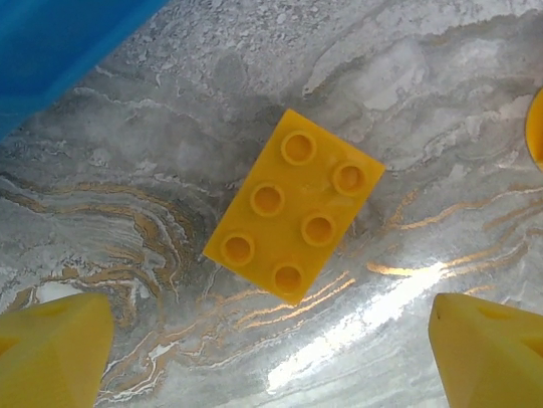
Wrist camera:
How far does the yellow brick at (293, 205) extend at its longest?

0.047 m

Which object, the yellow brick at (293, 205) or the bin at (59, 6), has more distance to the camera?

the yellow brick

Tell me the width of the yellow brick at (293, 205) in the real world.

0.032 m

